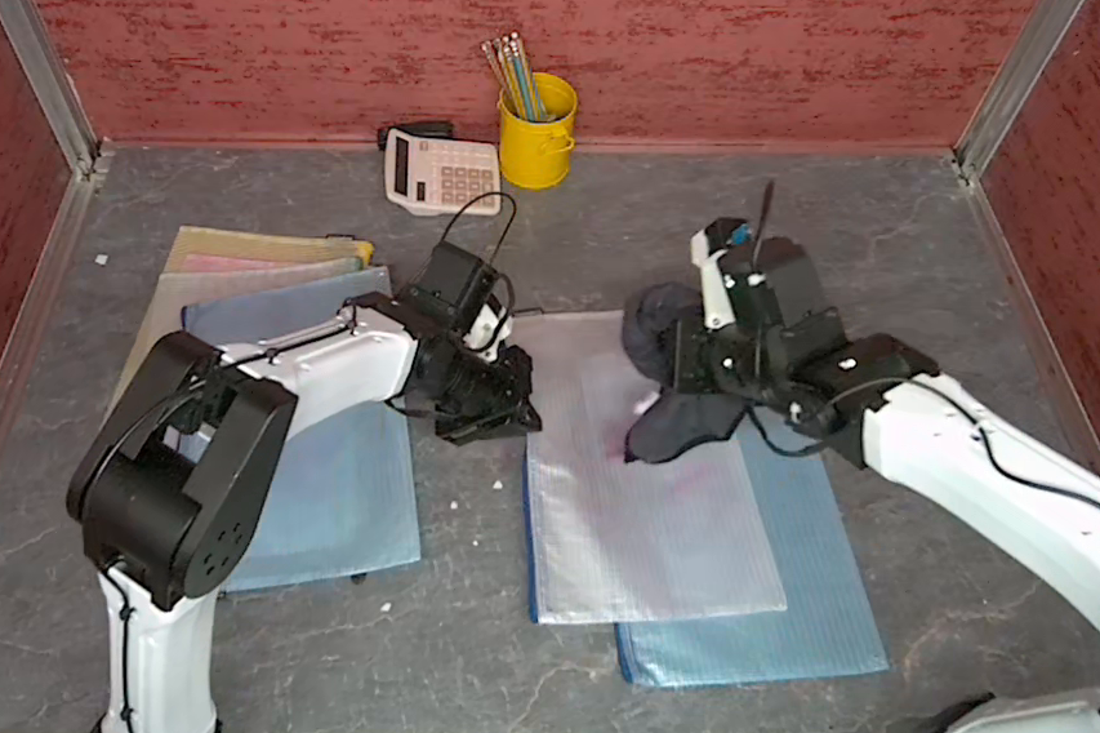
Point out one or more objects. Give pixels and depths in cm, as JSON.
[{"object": "yellow mesh document bag", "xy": [219, 247], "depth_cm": 113.3}, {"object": "yellow pen cup", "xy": [535, 152], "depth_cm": 114.7}, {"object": "coloured pencils bundle", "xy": [526, 98], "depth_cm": 113.3}]
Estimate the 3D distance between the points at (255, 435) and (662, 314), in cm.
45.6
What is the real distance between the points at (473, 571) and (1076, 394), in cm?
72.3
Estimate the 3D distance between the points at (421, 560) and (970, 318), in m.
0.681
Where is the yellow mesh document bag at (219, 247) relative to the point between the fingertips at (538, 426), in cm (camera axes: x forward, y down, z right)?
19.4, -17.9, -37.6
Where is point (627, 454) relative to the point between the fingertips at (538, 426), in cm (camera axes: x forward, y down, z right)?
-3.9, 1.9, 8.4
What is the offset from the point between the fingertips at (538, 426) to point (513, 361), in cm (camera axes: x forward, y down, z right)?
-7.3, -7.5, -2.7
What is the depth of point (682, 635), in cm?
84.7
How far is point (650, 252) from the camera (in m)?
1.123
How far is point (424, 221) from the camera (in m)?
1.152
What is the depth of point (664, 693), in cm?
81.3
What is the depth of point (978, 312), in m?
1.075
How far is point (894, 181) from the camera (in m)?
1.211
